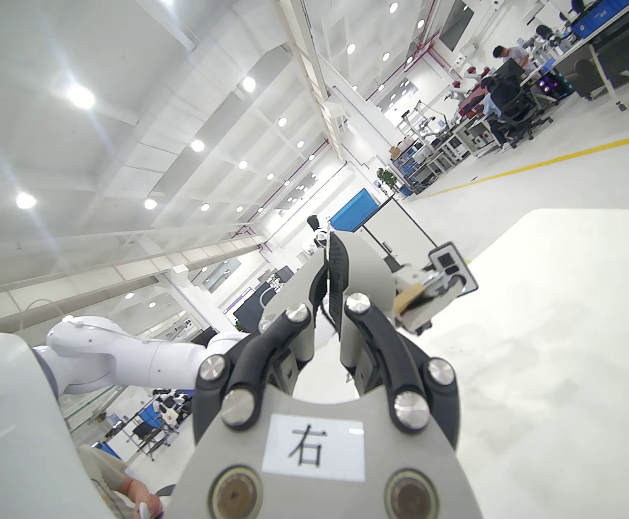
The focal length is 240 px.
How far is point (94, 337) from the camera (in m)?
0.429
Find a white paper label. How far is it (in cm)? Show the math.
Position in the image: (302, 446)
Edge pixels: (266, 443), (364, 452)
Size in the image = sqrt((364 - 266)^2 + (452 - 443)^2) = 98 px
Real size: about 2.5 cm
Depth = focal length * real size / size in the image = 240 * 2.5 / 98 = 6.1 cm
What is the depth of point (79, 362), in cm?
40.8
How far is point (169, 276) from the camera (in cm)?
526.9
